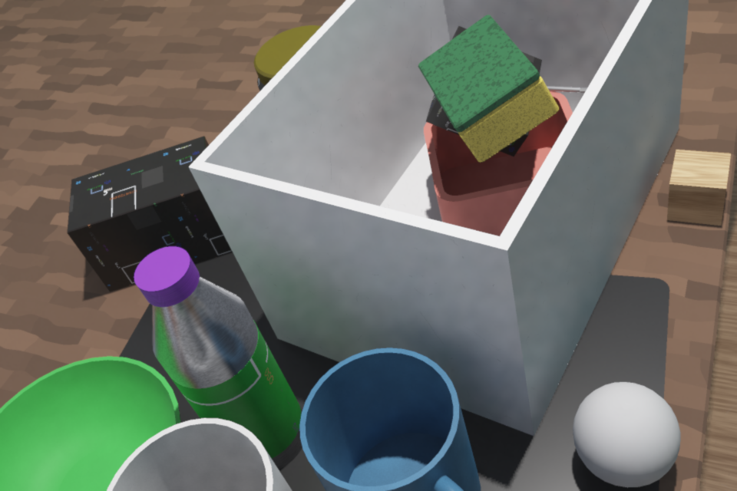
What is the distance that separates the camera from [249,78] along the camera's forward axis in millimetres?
826

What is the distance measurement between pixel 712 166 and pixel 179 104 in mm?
529

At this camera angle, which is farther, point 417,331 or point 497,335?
point 417,331

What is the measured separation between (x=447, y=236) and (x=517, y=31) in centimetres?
32.2

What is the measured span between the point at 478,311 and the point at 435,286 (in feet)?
0.084

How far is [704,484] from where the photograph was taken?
3.835 ft

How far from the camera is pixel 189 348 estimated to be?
1.344ft

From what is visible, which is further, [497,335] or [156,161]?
[156,161]

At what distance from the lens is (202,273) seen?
0.638 meters

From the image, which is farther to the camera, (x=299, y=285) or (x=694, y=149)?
(x=694, y=149)

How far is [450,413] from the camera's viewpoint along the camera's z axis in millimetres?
439

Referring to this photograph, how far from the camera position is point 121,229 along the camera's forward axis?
60.5cm

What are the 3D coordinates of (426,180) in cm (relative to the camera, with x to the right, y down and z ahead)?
(4.8, -5.4, 64.9)

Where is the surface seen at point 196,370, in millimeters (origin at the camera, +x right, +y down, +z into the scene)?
(-91, 66, 414)

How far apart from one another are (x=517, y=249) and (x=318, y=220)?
112 mm

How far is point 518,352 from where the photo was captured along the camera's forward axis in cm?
41.4

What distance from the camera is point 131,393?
53.7cm

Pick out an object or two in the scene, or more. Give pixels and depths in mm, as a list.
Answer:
- block [698,186]: 534 mm
- box [143,213]: 599 mm
